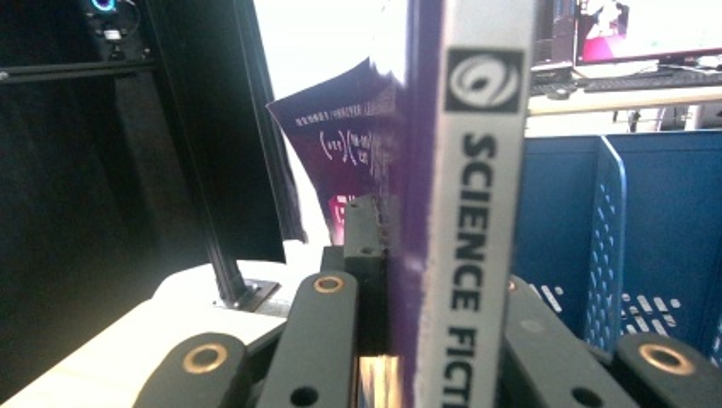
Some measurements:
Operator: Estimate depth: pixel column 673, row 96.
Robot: 1.09 m
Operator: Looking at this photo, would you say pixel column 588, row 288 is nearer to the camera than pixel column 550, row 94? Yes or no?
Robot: yes
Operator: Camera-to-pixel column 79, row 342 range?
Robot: 1.21 m
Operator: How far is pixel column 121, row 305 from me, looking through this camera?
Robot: 1.35 m
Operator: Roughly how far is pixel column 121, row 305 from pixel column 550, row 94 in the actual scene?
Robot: 1.72 m
